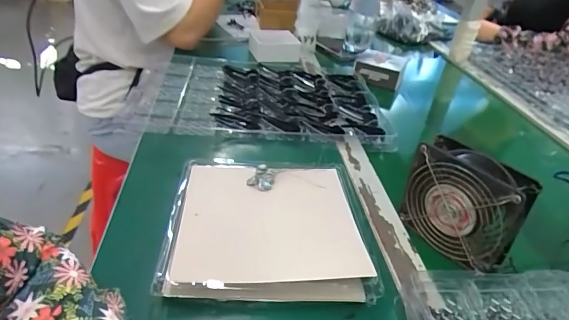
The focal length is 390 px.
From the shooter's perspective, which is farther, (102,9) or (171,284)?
(102,9)

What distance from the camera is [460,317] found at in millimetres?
351

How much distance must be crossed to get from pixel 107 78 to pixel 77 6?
0.616ft

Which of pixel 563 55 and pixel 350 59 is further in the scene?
pixel 563 55

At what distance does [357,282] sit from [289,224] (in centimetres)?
14.3

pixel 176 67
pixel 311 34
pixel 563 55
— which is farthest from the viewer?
pixel 563 55

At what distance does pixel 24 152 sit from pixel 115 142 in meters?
1.391

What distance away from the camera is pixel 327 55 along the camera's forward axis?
108.7 cm

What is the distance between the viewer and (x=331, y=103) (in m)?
0.751

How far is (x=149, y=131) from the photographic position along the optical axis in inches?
23.41

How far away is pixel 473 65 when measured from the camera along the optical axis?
114.7 centimetres

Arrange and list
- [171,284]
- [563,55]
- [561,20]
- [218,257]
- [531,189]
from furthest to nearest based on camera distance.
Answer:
[561,20] → [563,55] → [218,257] → [531,189] → [171,284]

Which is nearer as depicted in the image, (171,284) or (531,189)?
(171,284)

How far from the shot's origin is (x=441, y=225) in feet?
1.475

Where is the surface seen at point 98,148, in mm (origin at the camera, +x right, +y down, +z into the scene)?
(-527, -34, 1110)

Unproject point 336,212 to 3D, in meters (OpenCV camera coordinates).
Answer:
(0.065, 0.065, 0.484)

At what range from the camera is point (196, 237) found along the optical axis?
0.497 meters

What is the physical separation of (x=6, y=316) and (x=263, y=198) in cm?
28.1

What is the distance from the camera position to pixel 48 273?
281 mm

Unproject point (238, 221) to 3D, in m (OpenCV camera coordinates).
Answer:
(-0.058, 0.078, 0.492)

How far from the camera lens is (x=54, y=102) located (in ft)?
8.385

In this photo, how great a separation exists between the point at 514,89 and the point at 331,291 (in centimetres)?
88.9

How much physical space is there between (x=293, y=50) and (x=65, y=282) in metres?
0.804
